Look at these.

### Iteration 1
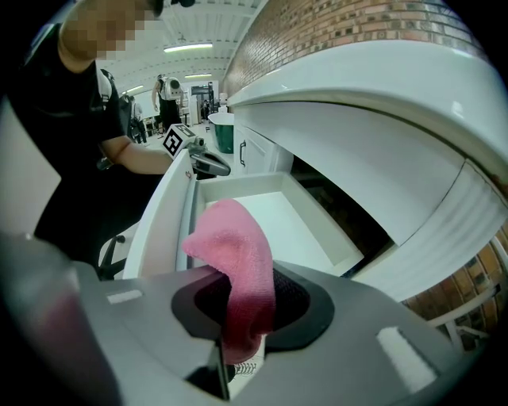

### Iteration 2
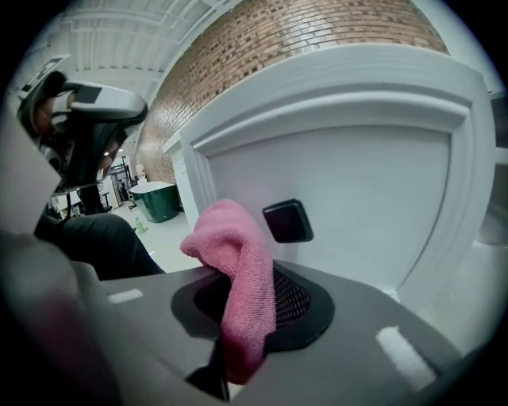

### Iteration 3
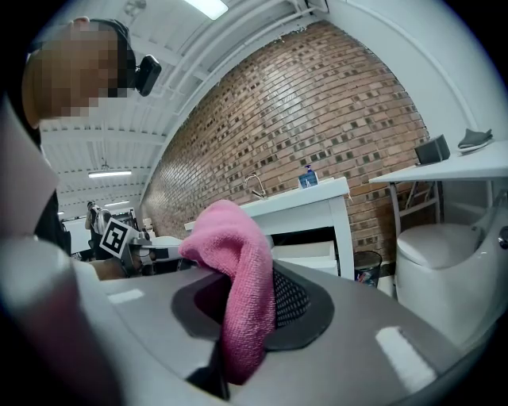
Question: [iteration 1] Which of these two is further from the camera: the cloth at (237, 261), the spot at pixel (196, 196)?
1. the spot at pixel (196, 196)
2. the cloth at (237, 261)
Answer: 1. the spot at pixel (196, 196)

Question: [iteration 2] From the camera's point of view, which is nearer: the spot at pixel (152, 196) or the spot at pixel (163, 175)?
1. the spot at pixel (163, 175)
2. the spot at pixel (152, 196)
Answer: 2. the spot at pixel (152, 196)

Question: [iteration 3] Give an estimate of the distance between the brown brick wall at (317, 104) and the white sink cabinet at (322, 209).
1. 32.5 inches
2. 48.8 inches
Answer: 1. 32.5 inches

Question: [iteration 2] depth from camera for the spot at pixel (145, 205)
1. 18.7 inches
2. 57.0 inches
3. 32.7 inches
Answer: 2. 57.0 inches

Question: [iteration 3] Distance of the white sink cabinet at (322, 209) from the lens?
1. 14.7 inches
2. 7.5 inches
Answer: 1. 14.7 inches

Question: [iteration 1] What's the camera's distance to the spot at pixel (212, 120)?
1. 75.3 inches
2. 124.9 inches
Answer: 1. 75.3 inches

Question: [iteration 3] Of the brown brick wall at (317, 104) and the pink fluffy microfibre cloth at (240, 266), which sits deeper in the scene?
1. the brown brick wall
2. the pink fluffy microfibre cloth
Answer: 1. the brown brick wall

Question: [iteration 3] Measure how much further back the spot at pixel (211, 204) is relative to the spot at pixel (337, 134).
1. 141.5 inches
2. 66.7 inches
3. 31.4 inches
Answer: 3. 31.4 inches

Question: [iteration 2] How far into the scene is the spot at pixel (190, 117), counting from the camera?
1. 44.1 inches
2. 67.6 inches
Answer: 1. 44.1 inches

